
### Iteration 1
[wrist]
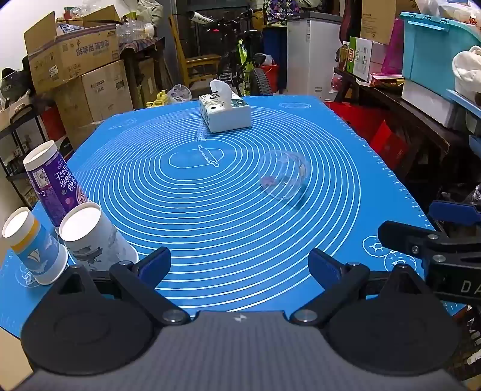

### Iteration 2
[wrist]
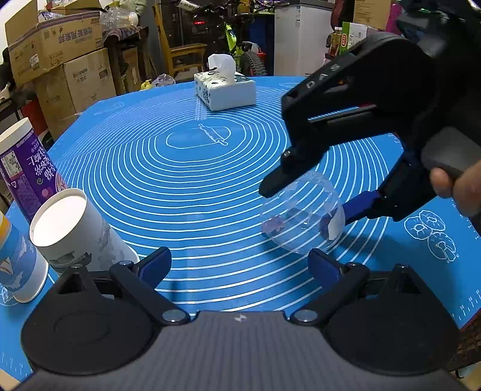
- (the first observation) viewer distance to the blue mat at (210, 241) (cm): 24
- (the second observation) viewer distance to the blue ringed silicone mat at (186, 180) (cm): 24
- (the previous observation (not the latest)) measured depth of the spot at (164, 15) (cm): 137
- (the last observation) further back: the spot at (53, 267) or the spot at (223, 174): spot at (223, 174)
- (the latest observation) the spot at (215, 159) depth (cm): 27
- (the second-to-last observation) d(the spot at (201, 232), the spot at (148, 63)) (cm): 166
